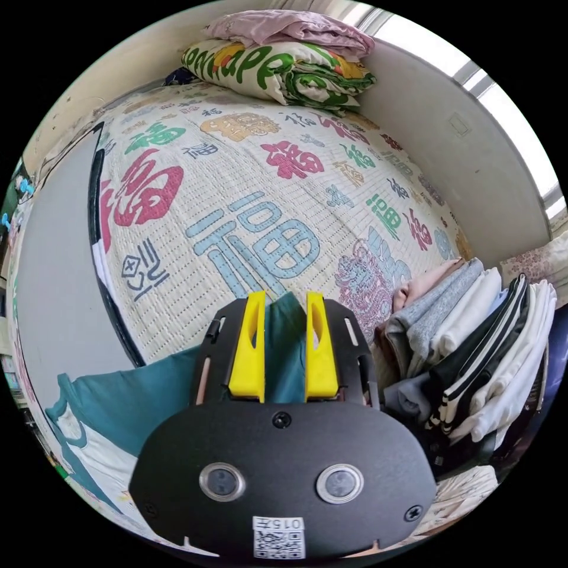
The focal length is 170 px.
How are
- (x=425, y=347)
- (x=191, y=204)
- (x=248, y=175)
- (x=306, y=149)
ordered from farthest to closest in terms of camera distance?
(x=306, y=149) → (x=248, y=175) → (x=191, y=204) → (x=425, y=347)

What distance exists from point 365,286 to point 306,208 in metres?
0.205

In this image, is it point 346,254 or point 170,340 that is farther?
point 346,254

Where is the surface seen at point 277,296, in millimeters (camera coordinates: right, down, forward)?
(-14, 10, 265)

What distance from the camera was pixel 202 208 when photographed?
10.59 inches

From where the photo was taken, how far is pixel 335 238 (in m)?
0.330

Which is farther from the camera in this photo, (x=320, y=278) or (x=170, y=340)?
(x=320, y=278)

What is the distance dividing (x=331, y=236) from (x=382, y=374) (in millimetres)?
308

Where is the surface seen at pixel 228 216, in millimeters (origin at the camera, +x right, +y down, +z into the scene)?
(-107, -136, 278)

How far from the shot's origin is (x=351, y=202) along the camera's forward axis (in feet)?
1.252

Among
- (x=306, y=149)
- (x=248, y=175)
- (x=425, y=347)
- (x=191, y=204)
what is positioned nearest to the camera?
(x=425, y=347)

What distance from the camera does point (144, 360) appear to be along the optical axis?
179 mm

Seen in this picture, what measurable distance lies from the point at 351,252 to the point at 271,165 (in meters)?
0.290

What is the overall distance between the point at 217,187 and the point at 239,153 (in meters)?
0.150

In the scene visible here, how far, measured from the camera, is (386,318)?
1.027ft

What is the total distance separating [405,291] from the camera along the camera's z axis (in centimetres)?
31.9

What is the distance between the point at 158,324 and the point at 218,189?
278 mm

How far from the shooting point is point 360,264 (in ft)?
1.079

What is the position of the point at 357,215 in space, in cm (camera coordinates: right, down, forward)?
(17.8, -18.8, 37.3)

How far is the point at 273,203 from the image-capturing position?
0.313 meters

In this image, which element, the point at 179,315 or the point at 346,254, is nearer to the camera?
the point at 179,315

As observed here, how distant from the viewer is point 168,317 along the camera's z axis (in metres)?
0.211

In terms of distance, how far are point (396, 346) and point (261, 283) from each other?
0.266m
